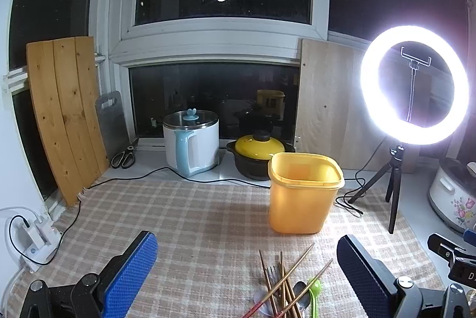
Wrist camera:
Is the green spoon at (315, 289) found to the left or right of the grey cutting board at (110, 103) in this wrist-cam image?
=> right
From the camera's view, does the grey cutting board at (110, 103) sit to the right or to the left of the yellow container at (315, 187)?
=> left
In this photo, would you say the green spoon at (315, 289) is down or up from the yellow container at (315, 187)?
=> down
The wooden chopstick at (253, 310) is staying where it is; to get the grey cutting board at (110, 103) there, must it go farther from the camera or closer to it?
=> closer
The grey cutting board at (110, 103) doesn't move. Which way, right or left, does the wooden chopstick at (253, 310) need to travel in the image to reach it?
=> left
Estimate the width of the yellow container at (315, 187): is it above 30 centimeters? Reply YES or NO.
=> NO
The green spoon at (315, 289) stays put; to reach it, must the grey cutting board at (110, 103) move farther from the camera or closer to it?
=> closer
